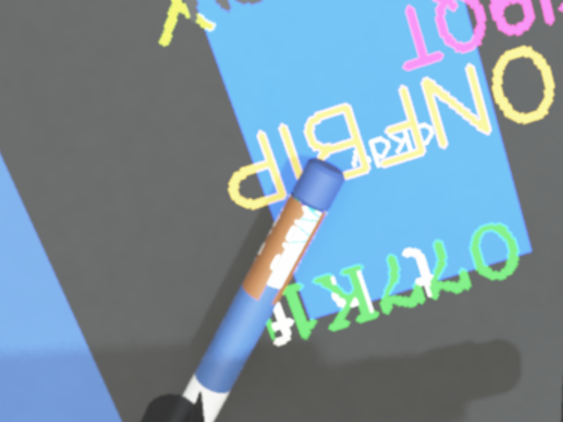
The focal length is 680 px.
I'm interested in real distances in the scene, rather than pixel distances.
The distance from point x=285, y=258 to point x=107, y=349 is 5.6 cm.
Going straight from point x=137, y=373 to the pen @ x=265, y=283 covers 4.7 cm.
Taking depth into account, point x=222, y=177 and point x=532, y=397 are 10.2 cm apart.
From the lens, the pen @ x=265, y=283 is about 16.7 cm away.
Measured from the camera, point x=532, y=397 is 18.2 cm away.
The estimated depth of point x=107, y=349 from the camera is 18.6 cm.
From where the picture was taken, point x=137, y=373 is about 18.7 cm away.
